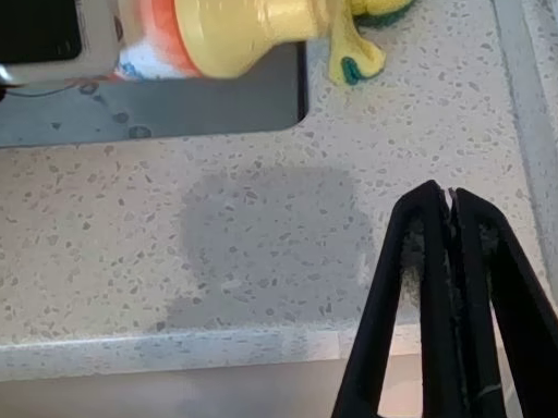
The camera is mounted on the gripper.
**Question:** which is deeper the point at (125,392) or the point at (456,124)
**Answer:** the point at (125,392)

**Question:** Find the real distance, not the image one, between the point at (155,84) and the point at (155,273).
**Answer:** 0.119m

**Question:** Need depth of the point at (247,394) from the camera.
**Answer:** 0.368m

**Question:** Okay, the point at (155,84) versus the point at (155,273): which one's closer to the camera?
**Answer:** the point at (155,273)

